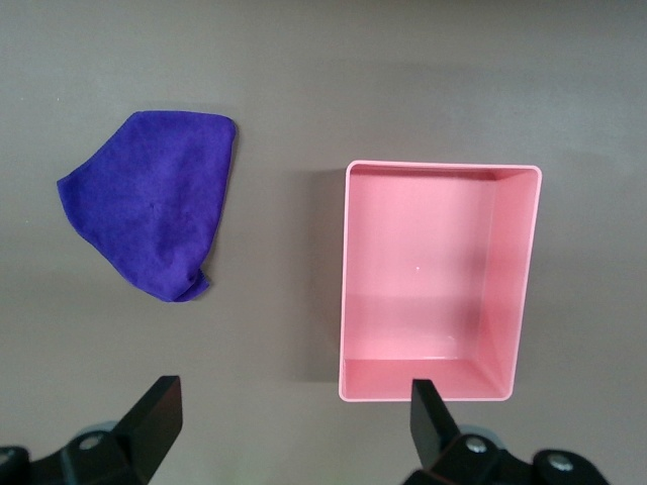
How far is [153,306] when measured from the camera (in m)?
0.594

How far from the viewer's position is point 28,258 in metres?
0.572

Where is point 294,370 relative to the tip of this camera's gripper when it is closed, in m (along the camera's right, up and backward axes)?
(-0.039, -0.142, -0.459)

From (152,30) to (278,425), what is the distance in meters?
0.617

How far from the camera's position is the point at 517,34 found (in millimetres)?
530

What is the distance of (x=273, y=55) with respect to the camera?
52.5 centimetres

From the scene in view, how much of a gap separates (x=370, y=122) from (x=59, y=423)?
0.682 m

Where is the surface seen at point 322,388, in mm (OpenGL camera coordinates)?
(-5, -233, -631)

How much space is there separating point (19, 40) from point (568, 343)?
35.87 inches

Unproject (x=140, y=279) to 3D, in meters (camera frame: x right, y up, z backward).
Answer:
(-0.276, -0.053, -0.579)

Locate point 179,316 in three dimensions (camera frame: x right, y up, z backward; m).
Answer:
(-0.225, -0.112, -0.599)

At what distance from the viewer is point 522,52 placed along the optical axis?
534 millimetres

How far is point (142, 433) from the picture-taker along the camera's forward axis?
0.117 m

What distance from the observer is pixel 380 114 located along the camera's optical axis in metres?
0.545

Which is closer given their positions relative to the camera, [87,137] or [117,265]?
[87,137]

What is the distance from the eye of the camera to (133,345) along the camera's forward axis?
60.6cm

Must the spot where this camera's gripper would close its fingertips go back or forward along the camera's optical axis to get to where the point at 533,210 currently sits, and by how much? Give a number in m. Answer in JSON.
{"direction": "forward", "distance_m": 0.314}

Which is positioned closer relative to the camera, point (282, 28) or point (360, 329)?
point (282, 28)

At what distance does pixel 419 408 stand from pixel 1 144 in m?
0.657

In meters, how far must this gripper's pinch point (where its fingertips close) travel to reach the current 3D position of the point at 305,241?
0.420

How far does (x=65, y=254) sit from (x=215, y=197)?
0.794ft

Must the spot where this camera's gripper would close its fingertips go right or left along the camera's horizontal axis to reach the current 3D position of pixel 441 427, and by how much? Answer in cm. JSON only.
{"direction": "right", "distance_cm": 4.5}

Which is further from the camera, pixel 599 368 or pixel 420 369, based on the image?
pixel 599 368

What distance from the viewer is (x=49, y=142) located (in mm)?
539

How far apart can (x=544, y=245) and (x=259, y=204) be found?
0.434 metres
